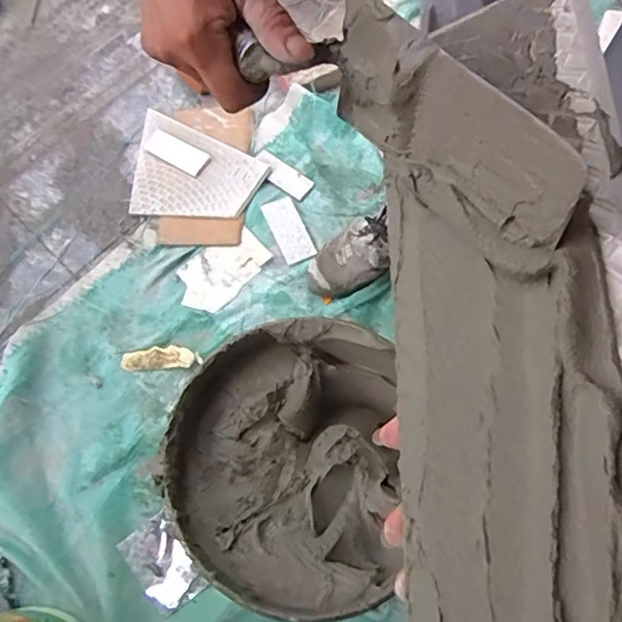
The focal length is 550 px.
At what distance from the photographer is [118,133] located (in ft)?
3.979

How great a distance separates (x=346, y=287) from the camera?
1.009 m

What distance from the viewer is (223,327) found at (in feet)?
3.305

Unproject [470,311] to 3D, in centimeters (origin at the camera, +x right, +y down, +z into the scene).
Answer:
(8.2, 0.0, 28.3)

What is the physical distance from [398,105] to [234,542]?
1.564ft

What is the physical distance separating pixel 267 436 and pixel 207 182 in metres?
0.657

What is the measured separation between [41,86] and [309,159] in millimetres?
850

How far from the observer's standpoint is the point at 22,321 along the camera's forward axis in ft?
3.312

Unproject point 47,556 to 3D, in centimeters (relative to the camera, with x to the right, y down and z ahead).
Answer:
(-40.9, 38.0, 85.8)

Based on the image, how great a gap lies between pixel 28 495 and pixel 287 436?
0.508 meters

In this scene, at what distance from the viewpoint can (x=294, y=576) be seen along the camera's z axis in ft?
1.882

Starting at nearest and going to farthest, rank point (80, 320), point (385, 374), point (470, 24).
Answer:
point (470, 24) → point (385, 374) → point (80, 320)

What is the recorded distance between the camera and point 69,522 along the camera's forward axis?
0.881 meters

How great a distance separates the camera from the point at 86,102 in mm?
1227

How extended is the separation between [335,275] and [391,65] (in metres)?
0.707

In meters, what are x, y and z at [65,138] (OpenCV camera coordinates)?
(-0.526, -0.370, 1.186)

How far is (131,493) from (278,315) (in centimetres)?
39.0

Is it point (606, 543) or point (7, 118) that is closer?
point (606, 543)

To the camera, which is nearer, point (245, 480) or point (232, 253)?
point (245, 480)

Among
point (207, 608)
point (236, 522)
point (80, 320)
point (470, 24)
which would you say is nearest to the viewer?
point (470, 24)

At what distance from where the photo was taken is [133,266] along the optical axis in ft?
3.500

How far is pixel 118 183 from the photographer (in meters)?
1.137

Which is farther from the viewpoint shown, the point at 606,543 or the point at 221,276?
the point at 221,276
